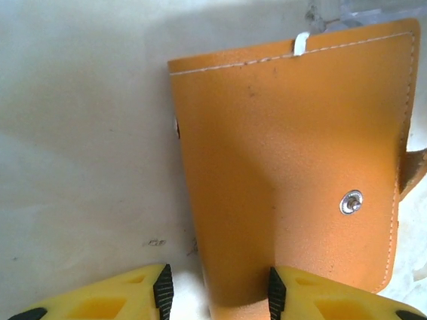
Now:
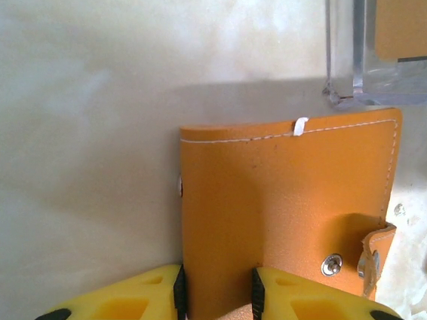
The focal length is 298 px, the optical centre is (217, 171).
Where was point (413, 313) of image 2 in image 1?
[415, 279]
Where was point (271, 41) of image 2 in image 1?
out of view
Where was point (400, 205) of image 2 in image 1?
hidden
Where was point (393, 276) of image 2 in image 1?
hidden
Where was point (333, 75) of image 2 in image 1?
out of view
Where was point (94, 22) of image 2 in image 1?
out of view
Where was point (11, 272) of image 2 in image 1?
out of view
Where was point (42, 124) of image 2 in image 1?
out of view
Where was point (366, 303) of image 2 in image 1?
on the gripper
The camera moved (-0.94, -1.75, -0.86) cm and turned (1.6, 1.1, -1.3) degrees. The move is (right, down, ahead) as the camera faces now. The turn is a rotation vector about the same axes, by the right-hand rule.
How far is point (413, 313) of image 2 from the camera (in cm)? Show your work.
In image 1: (415, 279)
Lens distortion: small
Without the rotation = (415, 279) rotated by (-1.6, -1.1, 1.3) degrees = (406, 292)
Parallax in y = 292 - 313 = -21 px
Pixels from centre = 292 - 171 = 121 px
Depth = (focal length * move down - pixels from centre * move ahead) / parallax = (298 * (-1.75) - 121 * (-0.86)) / (-21) = (-521.5 - (-104.06)) / (-21) = -417.44 / (-21) = 19.9 cm
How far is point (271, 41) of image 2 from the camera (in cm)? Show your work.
In image 1: out of view, so can't triangulate
Depth ~ 8.6 cm
